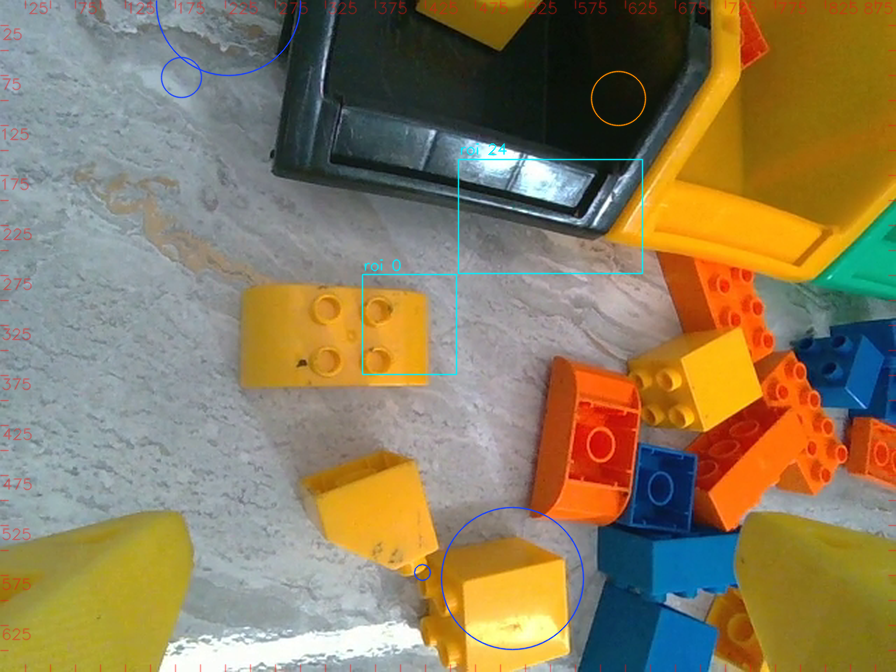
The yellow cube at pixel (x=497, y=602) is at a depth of 17 cm.
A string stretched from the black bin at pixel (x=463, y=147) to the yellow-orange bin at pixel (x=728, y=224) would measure 12 cm.
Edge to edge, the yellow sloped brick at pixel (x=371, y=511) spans 3 cm.
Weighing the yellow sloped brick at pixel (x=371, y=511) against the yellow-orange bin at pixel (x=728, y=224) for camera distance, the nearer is the yellow sloped brick.
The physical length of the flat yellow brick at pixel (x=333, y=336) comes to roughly 6 cm.
